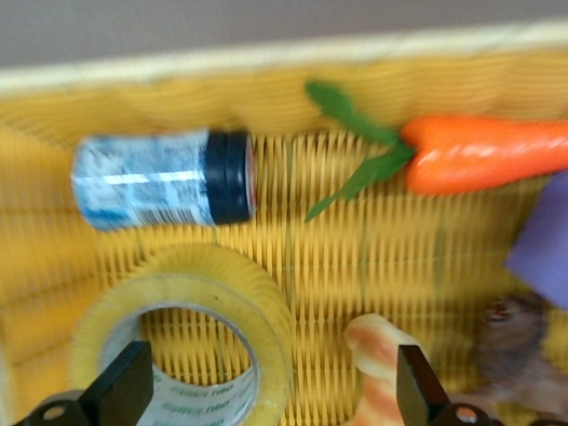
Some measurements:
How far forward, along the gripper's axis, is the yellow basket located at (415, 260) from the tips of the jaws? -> Around 7.2cm forward.
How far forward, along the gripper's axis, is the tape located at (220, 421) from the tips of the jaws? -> Around 5.1cm forward.
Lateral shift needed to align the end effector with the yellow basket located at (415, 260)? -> Close to 7.2cm right.
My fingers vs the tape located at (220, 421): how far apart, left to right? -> It's 3.4cm left.
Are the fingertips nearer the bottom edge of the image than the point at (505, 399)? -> No.
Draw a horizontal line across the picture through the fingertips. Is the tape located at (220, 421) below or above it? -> The tape located at (220, 421) appears below the fingertips in the picture.
